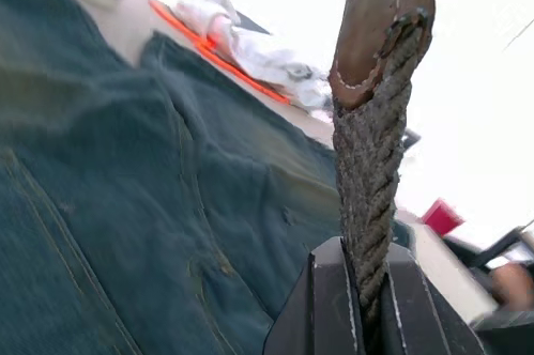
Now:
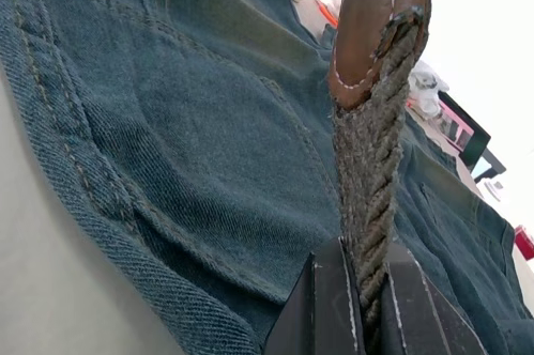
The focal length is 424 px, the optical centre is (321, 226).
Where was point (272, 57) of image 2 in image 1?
[11, 109]
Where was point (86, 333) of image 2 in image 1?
out of view
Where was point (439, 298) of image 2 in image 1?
on the gripper
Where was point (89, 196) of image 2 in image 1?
out of view
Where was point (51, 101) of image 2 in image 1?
out of view
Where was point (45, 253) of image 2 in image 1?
out of view
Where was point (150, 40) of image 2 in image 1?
out of view
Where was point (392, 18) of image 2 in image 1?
on the gripper
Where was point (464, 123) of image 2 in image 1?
hidden
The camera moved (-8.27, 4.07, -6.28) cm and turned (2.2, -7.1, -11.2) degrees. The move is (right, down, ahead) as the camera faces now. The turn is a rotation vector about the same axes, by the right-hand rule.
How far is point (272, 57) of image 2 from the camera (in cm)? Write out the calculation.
Match in image 1: (11, 109)
Lens distortion: small
Without the rotation = (11, 109) rotated by (-2.2, 7.1, 11.2) degrees = (112, 86)
Shift in x = 112 − 272 = -160 px
Pixels from centre = 112 − 321 = -209 px
Depth = (focal length × move right − pixels from centre × move ahead) / shift = (424 × (-8.27) − (-209) × (-6.28)) / (-160) = (-3506.48 − 1312.52) / (-160) = -4819 / (-160) = 30.1 cm
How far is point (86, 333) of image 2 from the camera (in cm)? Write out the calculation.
Match in image 1: out of view, so can't triangulate
Estimated depth ≈ 10.6 cm
